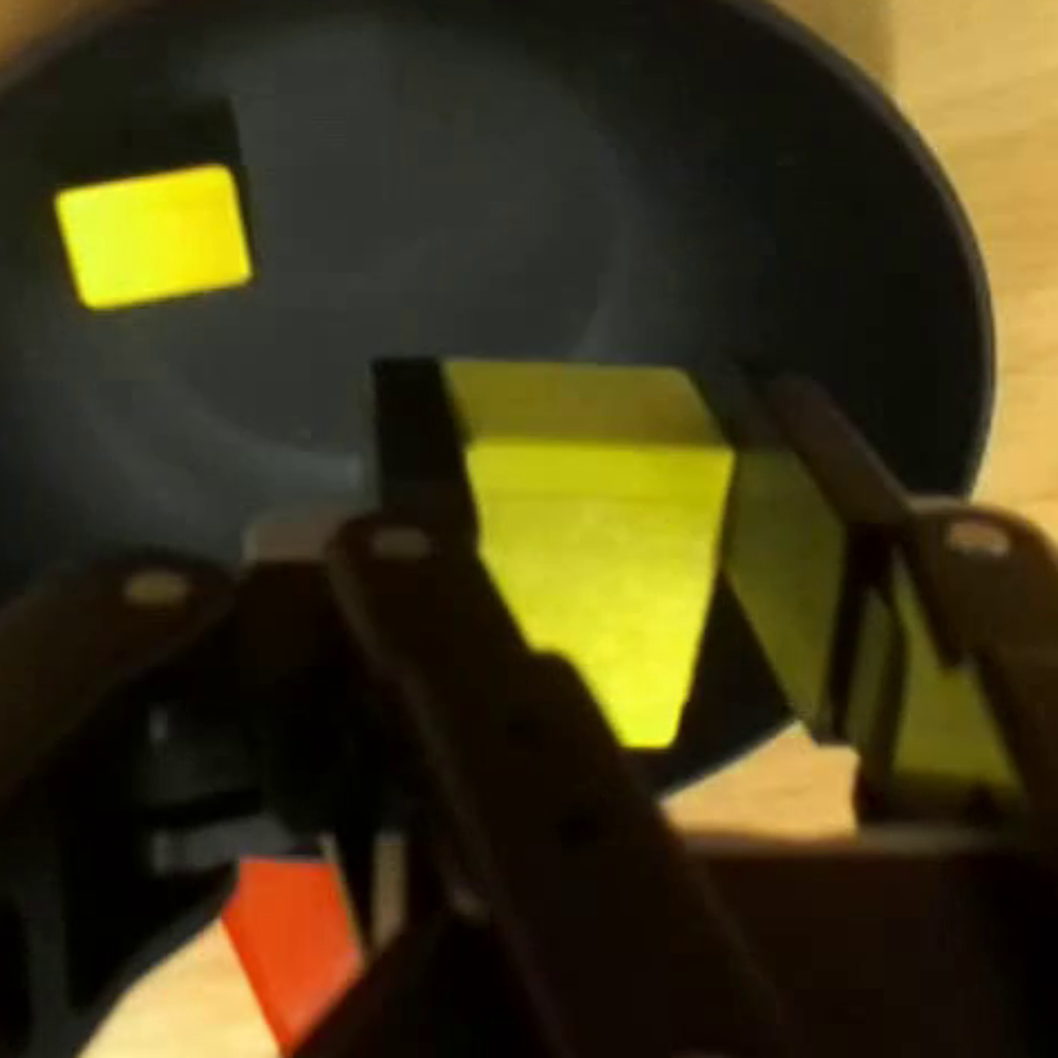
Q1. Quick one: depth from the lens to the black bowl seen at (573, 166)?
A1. 28.0 centimeters

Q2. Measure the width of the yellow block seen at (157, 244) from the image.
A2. 2.8 centimeters

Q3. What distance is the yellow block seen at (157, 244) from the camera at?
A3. 25.9 centimeters

